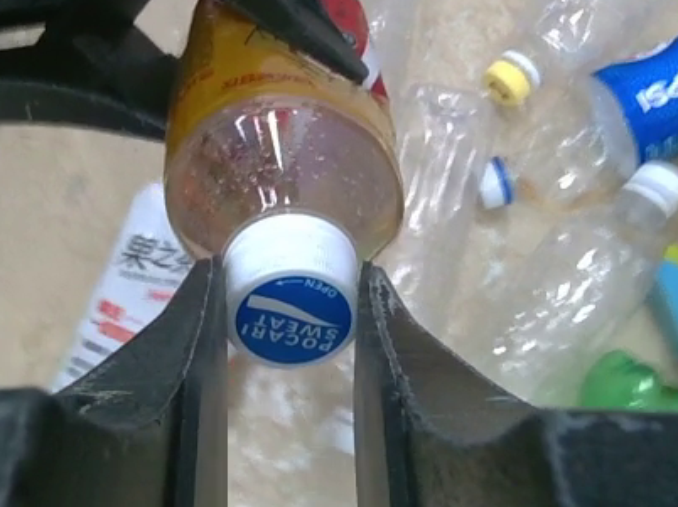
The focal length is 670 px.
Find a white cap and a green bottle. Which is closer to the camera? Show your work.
White cap: at (290, 261), depth ≈ 13.2 cm
Green bottle: at (619, 383), depth ≈ 33.5 cm
Comparison: 13.2 < 33.5
Closer: white cap
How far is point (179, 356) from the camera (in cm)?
9.1
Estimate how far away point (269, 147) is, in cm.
15.9
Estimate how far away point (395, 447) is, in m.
0.075
